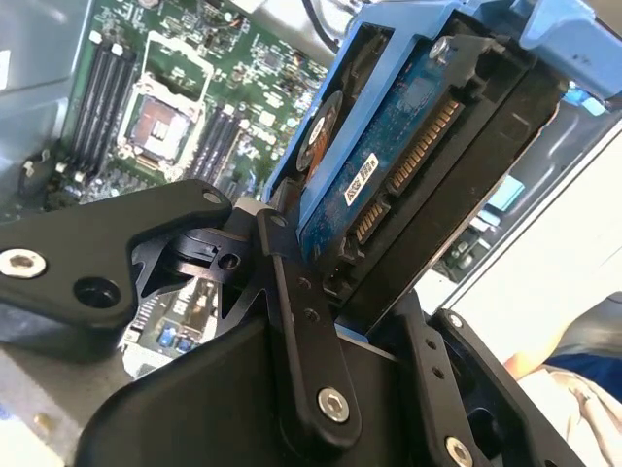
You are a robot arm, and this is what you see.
[request] Need to know the nearer one: point [188, 319] or the disk @ [409, 147].
[reply] disk @ [409, 147]
[request] In this picture, how far from the camera is point [211, 67]? (in m) Leave out the unit.
[reply] 0.386
[request] what is distance between the disk @ [409, 147] and point [103, 267]
(in m) Leave out the unit.
[reply] 0.070
[request] Depth of point [376, 48] from the viewer? (in m) Leave out the unit.
[reply] 0.130
[request] Camera-to-point [103, 267] range? (in m) Leave out the unit.
[reply] 0.068
[request] Tell me the distance from the viewpoint to point [607, 386]. (in m) Leave out the unit.
[reply] 0.886
[request] What's the distance to point [478, 150] from the camera position? (in m) Leave out the unit.
[reply] 0.083
[request] How much distance separates the camera from point [147, 82]? (in m) Leave out the unit.
[reply] 0.389
